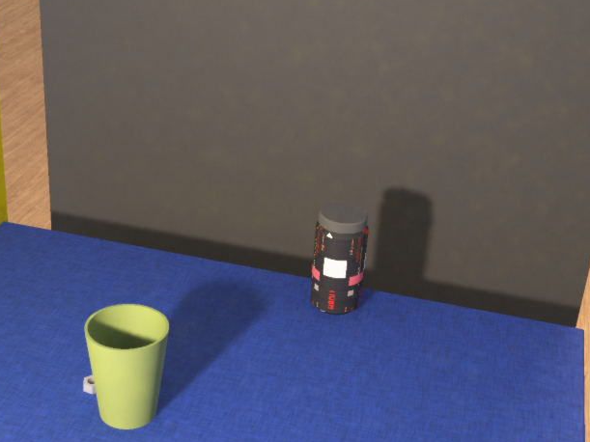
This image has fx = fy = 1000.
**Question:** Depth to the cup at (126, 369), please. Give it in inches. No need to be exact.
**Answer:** 39 in

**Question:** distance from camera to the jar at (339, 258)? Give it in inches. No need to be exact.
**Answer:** 48 in

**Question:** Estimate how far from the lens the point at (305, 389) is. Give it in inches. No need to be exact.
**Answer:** 44 in

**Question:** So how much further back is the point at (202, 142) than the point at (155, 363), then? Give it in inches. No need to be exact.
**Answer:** 19 in

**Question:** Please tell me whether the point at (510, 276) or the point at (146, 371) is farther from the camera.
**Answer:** The point at (510, 276)

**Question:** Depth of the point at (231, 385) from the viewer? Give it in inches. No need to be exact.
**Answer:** 44 in

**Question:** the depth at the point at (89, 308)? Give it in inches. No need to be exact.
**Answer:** 49 in

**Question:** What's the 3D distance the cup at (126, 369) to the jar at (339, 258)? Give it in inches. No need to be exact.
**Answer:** 13 in

